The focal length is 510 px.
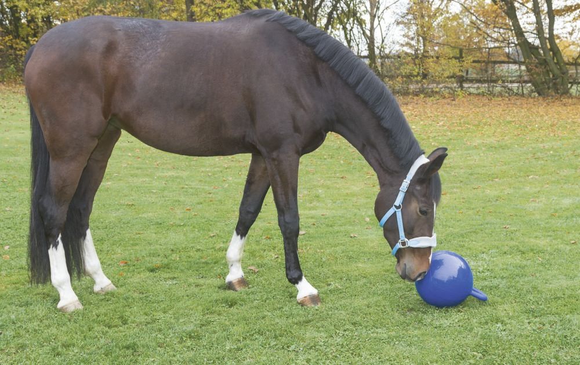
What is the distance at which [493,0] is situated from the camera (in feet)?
74.0

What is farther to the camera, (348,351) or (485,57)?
(485,57)

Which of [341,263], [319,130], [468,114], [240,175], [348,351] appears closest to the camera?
[348,351]

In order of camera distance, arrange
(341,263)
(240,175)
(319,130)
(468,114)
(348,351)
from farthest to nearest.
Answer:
1. (468,114)
2. (240,175)
3. (341,263)
4. (319,130)
5. (348,351)

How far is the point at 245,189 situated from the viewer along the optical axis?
15.0ft

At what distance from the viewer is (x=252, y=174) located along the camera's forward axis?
14.6 feet

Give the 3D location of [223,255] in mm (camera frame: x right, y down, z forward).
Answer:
(-731, 794, 5520)

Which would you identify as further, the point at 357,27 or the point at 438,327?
the point at 357,27

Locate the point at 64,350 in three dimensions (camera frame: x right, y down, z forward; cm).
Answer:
(-145, 109, 326)

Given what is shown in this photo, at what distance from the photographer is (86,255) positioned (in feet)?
14.3

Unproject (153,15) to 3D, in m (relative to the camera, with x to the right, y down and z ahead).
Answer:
(-6.67, -8.17, 24.72)

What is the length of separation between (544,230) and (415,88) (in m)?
16.9

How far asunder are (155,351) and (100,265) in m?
1.71

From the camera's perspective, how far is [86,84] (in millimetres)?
3854

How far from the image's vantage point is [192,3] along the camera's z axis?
21859 mm

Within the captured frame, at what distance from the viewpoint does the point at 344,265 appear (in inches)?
199

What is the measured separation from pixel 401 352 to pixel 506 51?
2482 cm

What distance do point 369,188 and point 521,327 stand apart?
6318 mm

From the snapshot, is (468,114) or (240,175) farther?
(468,114)

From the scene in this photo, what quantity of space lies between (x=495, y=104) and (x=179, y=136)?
61.6ft

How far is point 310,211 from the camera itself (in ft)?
25.5

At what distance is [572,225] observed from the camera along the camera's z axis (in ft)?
20.5

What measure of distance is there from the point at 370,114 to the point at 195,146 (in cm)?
141
